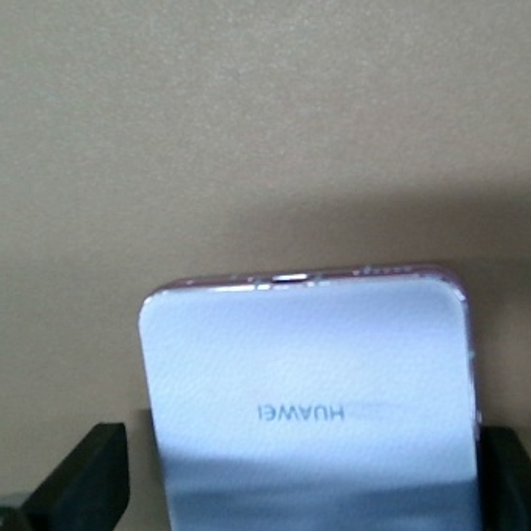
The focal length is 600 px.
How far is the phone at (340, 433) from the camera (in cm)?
13.2
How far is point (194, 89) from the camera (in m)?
0.141
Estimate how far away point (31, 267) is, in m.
0.153
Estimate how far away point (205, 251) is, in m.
0.146
